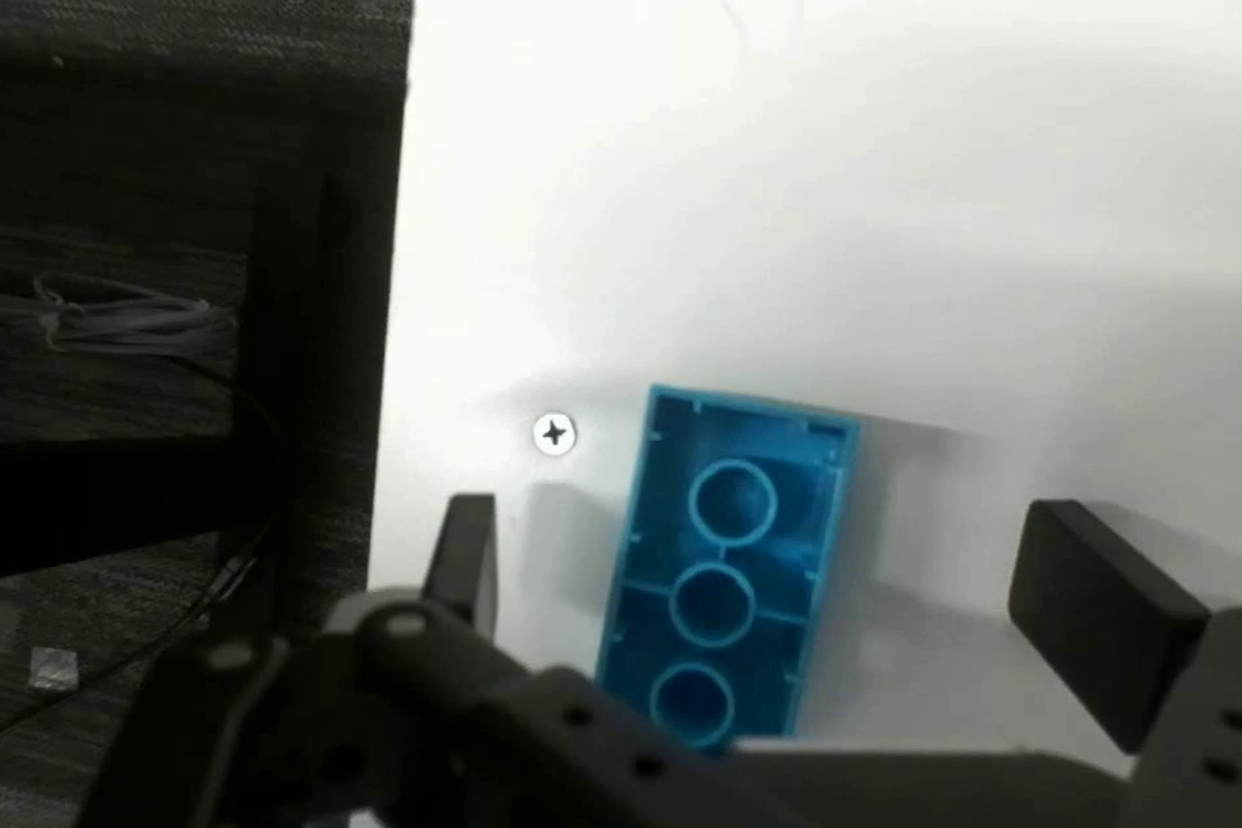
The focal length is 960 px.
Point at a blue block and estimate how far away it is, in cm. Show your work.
Location: (745, 461)
Edges: (619, 551), (822, 593)
Size in the image = √((822 − 619)² + (593 − 551)²) = 207 px
True size ≈ 3.3 cm
Distance from the camera = focal length × true size / size in the image = 960 × 3.3 / 207 = 15.3 cm
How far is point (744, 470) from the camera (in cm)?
15.3
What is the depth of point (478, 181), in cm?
17.4
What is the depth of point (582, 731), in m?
0.088
